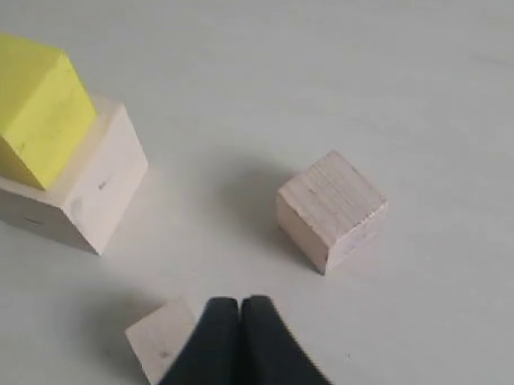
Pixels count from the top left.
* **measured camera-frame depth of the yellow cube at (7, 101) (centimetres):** 28.6
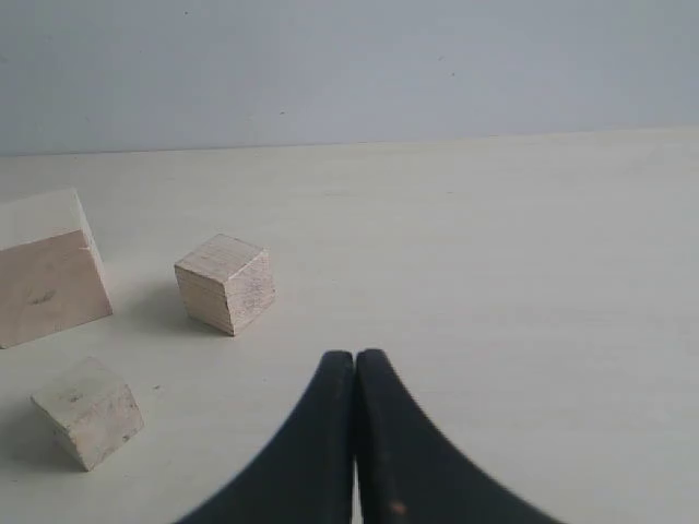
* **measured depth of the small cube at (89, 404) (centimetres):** 30.5
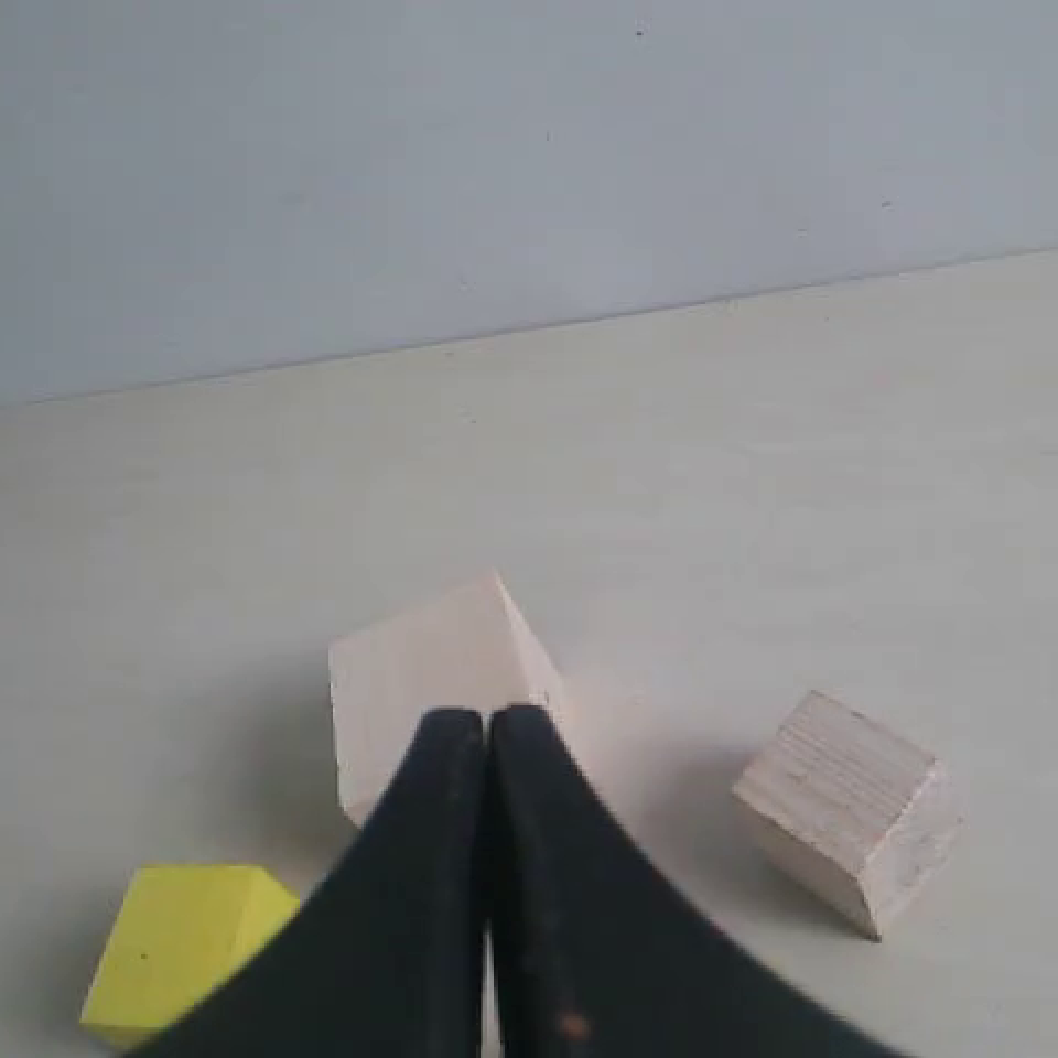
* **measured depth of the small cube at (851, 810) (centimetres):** 35.0
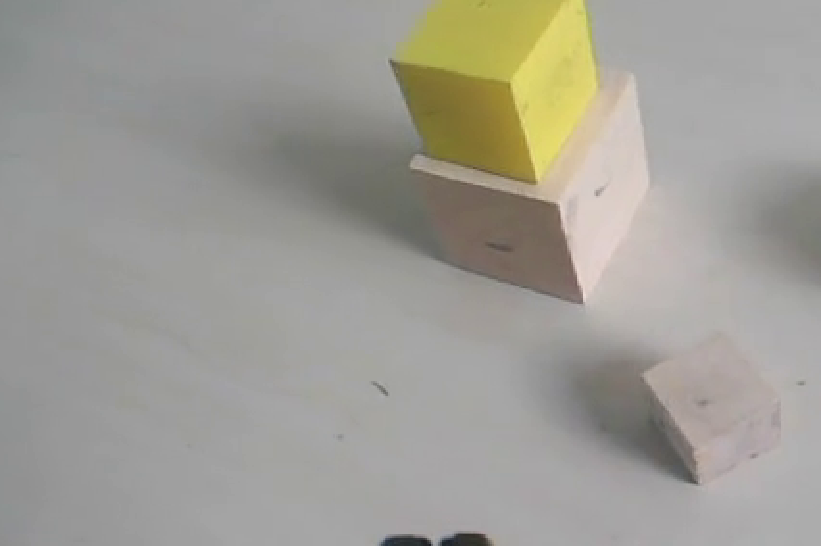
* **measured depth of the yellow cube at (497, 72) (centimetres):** 37.5
